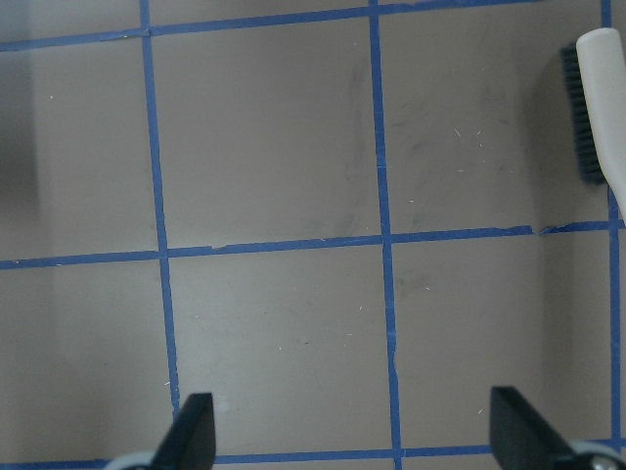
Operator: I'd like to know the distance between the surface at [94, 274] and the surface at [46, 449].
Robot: 21.7 centimeters
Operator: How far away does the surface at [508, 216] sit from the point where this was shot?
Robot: 47.8 centimeters
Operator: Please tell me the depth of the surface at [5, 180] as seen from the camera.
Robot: 50.1 centimeters
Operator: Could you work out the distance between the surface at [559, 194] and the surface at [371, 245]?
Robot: 20.3 centimeters
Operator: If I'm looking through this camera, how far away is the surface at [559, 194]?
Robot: 47.3 centimeters
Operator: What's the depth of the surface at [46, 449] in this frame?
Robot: 52.5 centimeters
